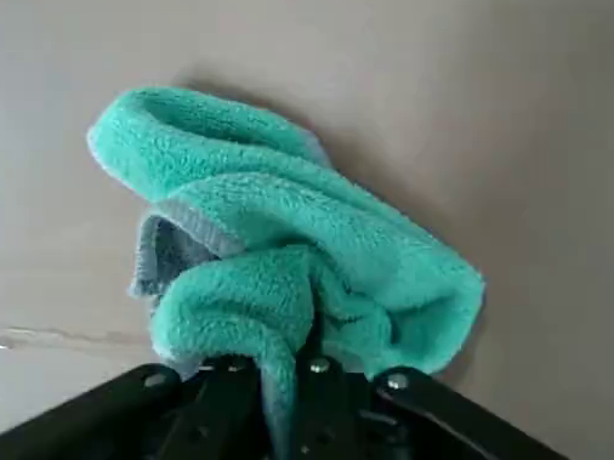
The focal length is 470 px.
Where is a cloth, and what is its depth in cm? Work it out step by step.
Pixel: (260, 242)
Opposite edges: (170, 361), (333, 170)
Size in pixels = √((333 - 170)² + (361 - 170)²) = 251 px
Real size ≈ 6.7 cm
Distance from the camera = focal length × real size / size in pixels = 470 × 6.7 / 251 = 12.5 cm
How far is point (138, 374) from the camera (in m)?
0.104
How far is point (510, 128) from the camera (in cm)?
14.2
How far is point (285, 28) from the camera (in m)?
0.159
